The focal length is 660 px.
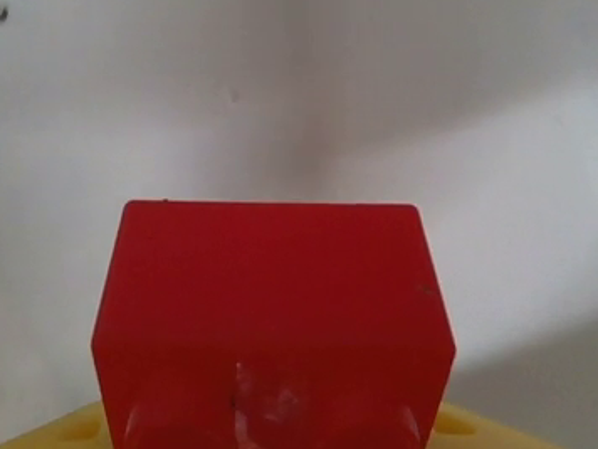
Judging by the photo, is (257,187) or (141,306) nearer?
(141,306)

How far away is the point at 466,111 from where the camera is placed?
0.421 feet

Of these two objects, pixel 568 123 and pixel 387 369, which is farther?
pixel 568 123

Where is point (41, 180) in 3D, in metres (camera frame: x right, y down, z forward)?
(-0.054, -0.009, 0.132)

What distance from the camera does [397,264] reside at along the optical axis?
65mm

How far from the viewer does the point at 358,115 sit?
0.129 meters

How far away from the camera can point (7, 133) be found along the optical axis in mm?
129

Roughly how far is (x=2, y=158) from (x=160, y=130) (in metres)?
0.034

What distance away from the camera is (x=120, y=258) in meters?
0.064

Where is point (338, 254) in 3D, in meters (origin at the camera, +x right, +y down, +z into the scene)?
(0.004, 0.003, 0.066)

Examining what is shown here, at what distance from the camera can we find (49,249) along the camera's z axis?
0.449 feet

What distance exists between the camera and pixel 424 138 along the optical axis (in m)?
0.130

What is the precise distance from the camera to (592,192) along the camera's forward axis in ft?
0.434

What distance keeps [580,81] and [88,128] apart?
0.315ft

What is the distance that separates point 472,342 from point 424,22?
67mm

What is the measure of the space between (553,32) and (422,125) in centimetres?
2.9

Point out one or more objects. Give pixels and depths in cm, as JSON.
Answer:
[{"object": "red lego", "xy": [269, 335], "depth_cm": 5.9}]
